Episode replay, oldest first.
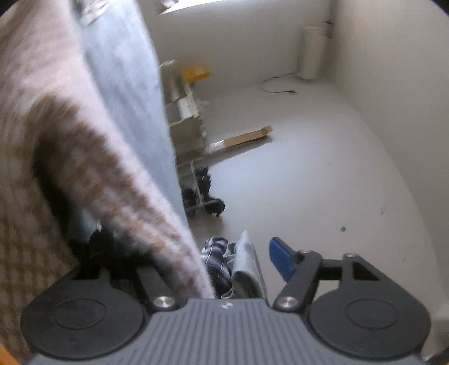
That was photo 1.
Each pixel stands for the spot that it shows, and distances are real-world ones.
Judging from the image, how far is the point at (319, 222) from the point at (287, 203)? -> 34 centimetres
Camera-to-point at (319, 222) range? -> 174 centimetres
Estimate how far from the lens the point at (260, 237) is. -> 173 centimetres
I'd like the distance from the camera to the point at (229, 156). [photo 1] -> 207 centimetres
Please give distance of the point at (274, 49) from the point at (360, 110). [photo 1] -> 140 centimetres
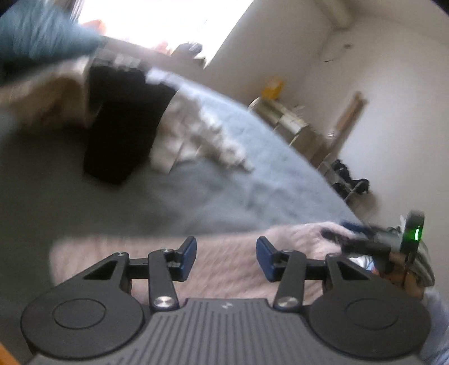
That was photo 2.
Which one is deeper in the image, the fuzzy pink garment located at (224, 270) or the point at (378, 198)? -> the point at (378, 198)
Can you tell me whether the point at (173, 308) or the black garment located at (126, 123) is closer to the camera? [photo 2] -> the point at (173, 308)
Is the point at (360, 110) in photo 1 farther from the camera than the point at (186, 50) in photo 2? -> yes
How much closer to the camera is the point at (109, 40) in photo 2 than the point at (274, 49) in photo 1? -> 90 centimetres
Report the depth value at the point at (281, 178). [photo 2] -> 69 centimetres
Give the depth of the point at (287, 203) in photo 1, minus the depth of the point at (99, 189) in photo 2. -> 158 centimetres
